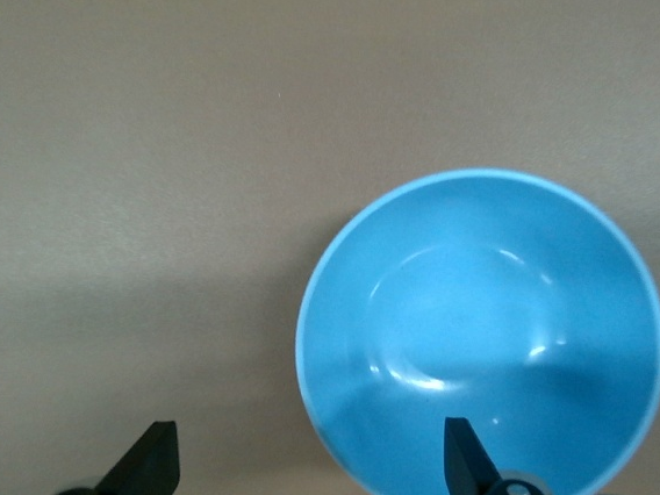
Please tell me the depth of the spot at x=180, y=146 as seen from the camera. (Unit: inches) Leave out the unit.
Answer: 8.9
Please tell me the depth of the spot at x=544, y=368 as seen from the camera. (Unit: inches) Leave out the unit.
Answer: 7.9
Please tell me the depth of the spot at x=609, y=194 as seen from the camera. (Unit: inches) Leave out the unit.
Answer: 8.2
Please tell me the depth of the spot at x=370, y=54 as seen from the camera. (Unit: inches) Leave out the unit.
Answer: 8.5
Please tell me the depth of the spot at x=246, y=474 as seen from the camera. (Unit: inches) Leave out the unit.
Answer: 8.9
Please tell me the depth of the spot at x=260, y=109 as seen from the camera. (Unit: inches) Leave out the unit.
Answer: 8.7
